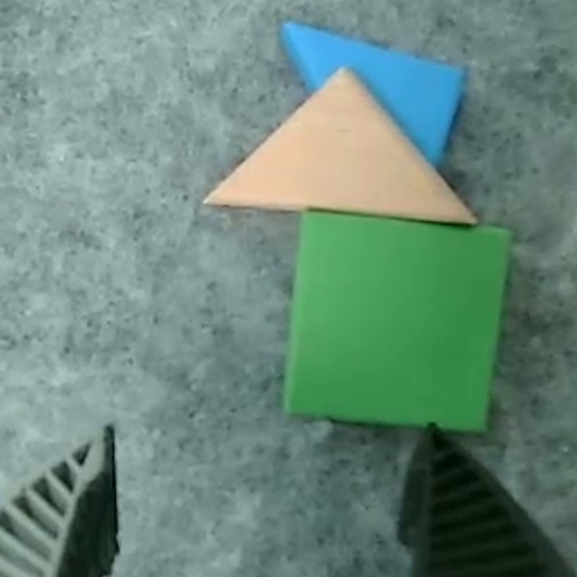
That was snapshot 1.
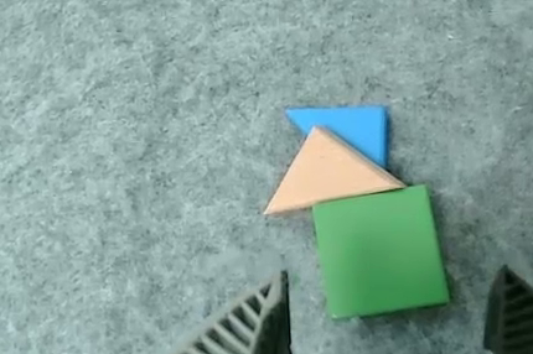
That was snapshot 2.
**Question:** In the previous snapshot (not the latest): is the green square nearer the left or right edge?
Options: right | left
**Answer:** right

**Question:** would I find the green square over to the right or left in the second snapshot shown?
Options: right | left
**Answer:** right

